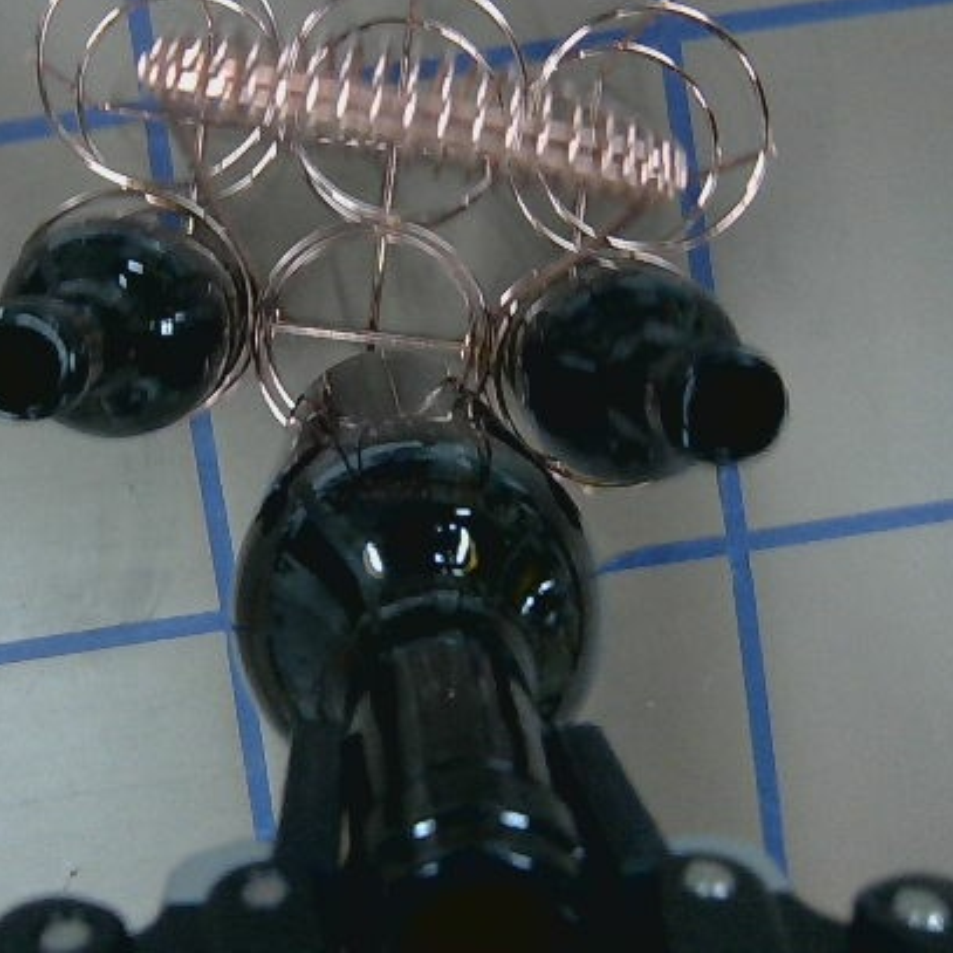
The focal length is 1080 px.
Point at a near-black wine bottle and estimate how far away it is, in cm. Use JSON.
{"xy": [146, 319], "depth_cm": 30.4}
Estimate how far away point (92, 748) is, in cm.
50.2
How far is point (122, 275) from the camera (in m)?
0.309
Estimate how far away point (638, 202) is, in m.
0.491
